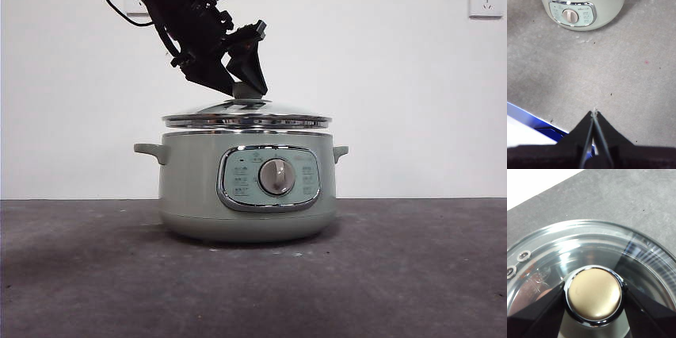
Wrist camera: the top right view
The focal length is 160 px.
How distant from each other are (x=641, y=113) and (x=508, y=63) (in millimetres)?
389

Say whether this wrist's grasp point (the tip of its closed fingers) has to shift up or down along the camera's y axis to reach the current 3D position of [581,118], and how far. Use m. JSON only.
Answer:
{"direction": "down", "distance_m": 0.059}

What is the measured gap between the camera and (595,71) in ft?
1.413

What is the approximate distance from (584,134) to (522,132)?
1.169ft

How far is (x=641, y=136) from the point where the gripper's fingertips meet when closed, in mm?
269

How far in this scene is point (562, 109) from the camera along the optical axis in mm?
401

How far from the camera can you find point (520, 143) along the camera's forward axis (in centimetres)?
38.4

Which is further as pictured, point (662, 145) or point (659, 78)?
point (659, 78)

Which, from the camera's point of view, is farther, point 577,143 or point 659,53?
point 659,53

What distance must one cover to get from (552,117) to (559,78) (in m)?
0.106

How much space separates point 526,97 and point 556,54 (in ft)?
0.478

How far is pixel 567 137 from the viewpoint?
87 millimetres

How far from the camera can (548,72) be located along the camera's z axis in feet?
1.451

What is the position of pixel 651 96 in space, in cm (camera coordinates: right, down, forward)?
(14.8, 2.9, 39.2)

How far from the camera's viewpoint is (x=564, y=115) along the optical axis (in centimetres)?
39.5

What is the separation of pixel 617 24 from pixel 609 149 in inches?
18.27

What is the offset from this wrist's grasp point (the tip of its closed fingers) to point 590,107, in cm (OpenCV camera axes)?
(-0.4, 3.2, 26.3)

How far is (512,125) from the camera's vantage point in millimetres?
403

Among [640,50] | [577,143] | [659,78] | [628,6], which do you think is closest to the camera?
[577,143]

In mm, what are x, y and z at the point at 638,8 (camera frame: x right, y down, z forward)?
(147, -239, 496)

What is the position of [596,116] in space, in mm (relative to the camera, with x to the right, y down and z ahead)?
(4, 24, 119)

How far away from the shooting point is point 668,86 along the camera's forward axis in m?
0.397

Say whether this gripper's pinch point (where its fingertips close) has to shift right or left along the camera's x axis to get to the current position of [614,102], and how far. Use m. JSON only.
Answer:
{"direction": "right", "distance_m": 0.054}

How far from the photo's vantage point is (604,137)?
0.286 ft

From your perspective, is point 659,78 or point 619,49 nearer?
point 659,78

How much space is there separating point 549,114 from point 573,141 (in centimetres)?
33.4

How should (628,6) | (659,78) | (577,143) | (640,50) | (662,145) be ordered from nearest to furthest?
(577,143), (662,145), (659,78), (640,50), (628,6)
